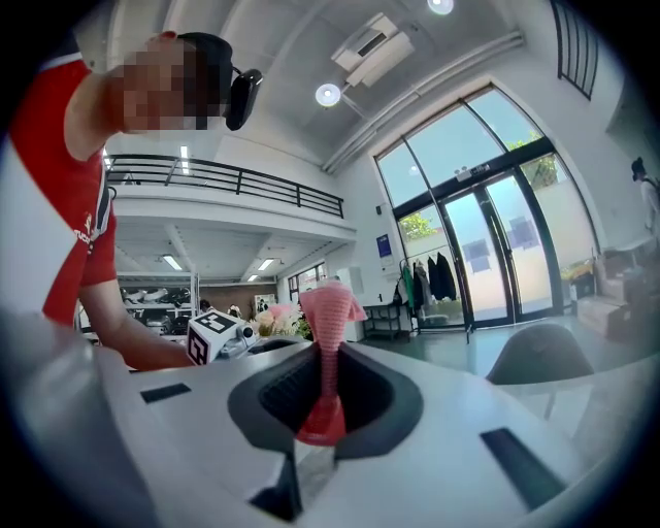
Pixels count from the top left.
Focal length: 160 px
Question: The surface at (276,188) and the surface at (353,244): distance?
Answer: 2.23 m

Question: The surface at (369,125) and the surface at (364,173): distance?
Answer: 1.20 m

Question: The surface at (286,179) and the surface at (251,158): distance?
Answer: 1.06 m

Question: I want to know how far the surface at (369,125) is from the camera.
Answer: 2.89 m

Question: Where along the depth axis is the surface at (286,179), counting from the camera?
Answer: 3.12 m

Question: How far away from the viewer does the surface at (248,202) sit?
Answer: 2.29 m

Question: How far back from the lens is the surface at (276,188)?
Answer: 3.06 m

